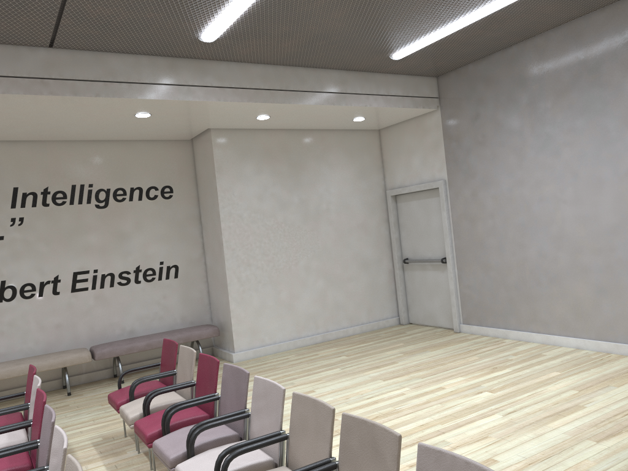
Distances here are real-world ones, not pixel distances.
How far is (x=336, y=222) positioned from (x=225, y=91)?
11.0ft

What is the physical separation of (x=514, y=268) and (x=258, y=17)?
15.6 ft

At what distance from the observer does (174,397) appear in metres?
4.80

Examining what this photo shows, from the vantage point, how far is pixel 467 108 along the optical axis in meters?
8.00

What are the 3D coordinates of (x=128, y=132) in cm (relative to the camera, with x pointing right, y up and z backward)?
(-265, 147, -777)

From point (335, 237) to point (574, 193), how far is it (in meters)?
3.83

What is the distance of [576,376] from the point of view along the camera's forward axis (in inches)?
226

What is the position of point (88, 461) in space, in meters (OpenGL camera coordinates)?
(-2.01, -2.00, -4.83)

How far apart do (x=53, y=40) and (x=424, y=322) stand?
6868 millimetres

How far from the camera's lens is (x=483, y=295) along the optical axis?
809 centimetres

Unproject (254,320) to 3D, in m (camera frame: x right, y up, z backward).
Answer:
(-0.92, -1.30, -8.34)

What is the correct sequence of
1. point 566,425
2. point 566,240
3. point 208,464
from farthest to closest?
1. point 566,240
2. point 566,425
3. point 208,464

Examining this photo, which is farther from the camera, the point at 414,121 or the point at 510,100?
the point at 414,121

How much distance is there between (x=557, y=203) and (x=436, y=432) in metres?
3.70

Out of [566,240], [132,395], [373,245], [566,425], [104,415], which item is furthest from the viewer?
[373,245]

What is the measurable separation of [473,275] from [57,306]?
608 cm

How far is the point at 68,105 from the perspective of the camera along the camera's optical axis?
6033 millimetres

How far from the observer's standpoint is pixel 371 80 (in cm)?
780

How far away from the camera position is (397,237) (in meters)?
9.63

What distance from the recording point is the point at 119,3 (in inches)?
189

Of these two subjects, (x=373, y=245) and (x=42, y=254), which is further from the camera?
(x=373, y=245)

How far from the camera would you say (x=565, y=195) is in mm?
6805

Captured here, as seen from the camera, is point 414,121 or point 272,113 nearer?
point 272,113
